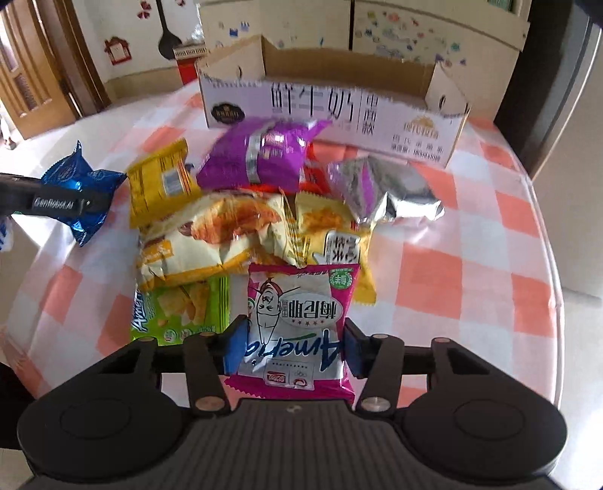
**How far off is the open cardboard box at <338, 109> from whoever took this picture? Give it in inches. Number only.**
9.7

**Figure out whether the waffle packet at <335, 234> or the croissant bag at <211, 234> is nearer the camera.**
croissant bag

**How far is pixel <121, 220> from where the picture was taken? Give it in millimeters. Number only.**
249

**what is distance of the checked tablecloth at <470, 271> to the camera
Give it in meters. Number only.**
0.202

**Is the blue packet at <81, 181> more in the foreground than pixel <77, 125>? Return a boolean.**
True

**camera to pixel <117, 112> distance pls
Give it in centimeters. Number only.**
97.4

